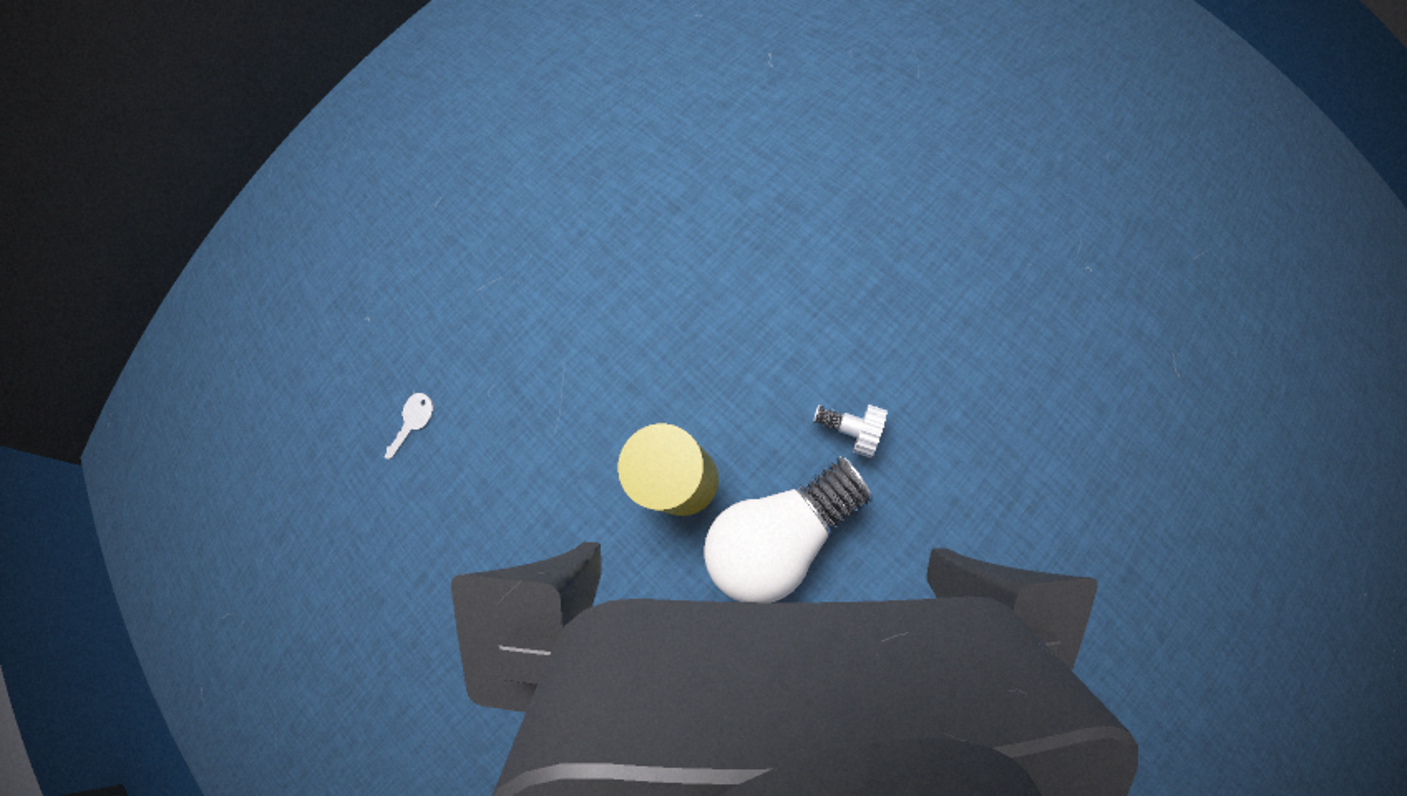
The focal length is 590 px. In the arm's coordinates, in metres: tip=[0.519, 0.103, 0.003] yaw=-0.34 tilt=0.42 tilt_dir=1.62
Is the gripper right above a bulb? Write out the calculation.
Bulb: at (780, 534)
Going straight down, the gripper lands at: (776, 559)
Offset right in the picture ≈ 0.001 m
Offset up in the picture ≈ 0.010 m
Picture right, in the arm's axes = (cos(yaw), sin(yaw)) = (cos(-0.34), sin(-0.34)) = (0.943, -0.333)
Picture up, in the arm's axes = (-sin(yaw), cos(yaw)) = (0.333, 0.943)
Move = offset right × picture right + offset up × picture up = 0.001 × (0.943, -0.333) + 0.010 × (0.333, 0.943) = (0.004, 0.009) m
Target = tip + move = (0.519, 0.103) + (0.004, 0.009) = (0.523, 0.112) m
Length of the move = √(0.004² + 0.009²) = 0.010 m
Lined up (within 0.02 m)? 0.010 < 0.02, so yes
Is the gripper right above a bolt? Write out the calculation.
Bolt: at (856, 427)
Going straight down, the gripper lands at: (776, 559)
Offset right in the picture ≈ 0.036 m
Offset up in the picture ≈ 0.060 m
Picture right, in the arm's axes = (cos(yaw), sin(yaw)) = (cos(-0.34), sin(-0.34)) = (0.943, -0.333)
Picture up, in the arm's axes = (-sin(yaw), cos(yaw)) = (0.333, 0.943)
Move = offset right × picture right + offset up × picture up = 0.036 × (0.943, -0.333) + 0.060 × (0.333, 0.943) = (0.054, 0.045) m
Target = tip + move = (0.519, 0.103) + (0.054, 0.045) = (0.573, 0.148) m
Length of the move = √(0.054² + 0.045²) = 0.070 m
Lined up (within 0.02 m)? 0.070 ≥ 0.02, so no
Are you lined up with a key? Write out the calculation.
Key: at (412, 420)
Going straight down, the gripper lands at: (776, 559)
Offset right in the picture ≈ -0.214 m
Offset up in the picture ≈ 0.065 m
Picture right, in the arm's axes = (cos(yaw), sin(yaw)) = (cos(-0.34), sin(-0.34)) = (0.943, -0.333)
Picture up, in the arm's axes = (-sin(yaw), cos(yaw)) = (0.333, 0.943)
Move = offset right × picture right + offset up × picture up = -0.214 × (0.943, -0.333) + 0.065 × (0.333, 0.943) = (-0.180, 0.133) m
Target = tip + move = (0.519, 0.103) + (-0.180, 0.133) = (0.339, 0.236) m
Length of the move = √((-0.180)² + 0.133²) = 0.224 m
Lined up (within 0.02 m)? 0.224 ≥ 0.02, so no
